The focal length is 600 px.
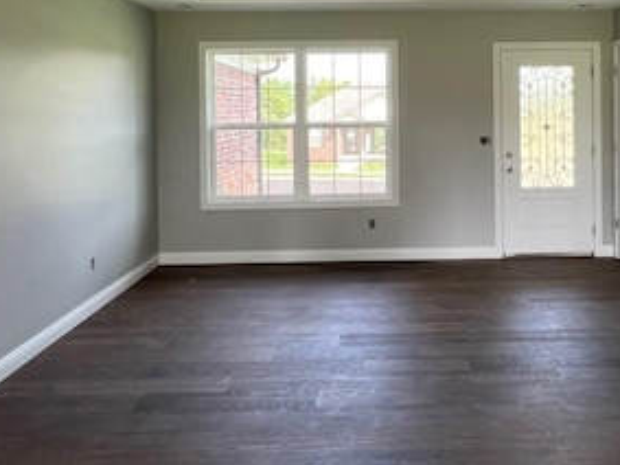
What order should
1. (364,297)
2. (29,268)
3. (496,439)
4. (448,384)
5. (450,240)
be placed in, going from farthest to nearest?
(450,240), (364,297), (29,268), (448,384), (496,439)

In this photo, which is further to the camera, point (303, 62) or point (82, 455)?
point (303, 62)

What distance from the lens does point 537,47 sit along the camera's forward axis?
5.22 meters

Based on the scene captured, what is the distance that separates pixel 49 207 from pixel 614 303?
155 inches

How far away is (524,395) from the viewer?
3.12 m

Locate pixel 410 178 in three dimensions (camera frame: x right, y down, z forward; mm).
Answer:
(990, -535, 5638)

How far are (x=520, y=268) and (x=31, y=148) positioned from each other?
3.95 m

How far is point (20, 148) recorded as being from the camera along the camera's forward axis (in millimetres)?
3685

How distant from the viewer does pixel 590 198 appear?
5.50 metres

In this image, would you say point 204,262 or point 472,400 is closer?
point 472,400

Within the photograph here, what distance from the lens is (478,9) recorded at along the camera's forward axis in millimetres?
5057

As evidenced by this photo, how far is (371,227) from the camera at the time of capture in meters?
5.78

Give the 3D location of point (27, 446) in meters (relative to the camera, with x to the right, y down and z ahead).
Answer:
(-1.20, 0.88, 3.06)

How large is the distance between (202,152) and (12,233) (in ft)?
7.56

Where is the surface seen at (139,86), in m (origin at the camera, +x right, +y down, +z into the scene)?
(-1.45, -1.31, 5.31)

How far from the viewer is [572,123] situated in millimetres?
5363

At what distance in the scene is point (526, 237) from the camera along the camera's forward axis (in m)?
5.63

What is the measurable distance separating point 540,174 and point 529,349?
240 centimetres

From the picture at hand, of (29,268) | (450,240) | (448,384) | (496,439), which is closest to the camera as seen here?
(496,439)

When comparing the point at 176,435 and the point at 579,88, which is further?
the point at 579,88

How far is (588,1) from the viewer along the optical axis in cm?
455

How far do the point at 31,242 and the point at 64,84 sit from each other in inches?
40.8

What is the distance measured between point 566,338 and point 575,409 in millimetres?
888
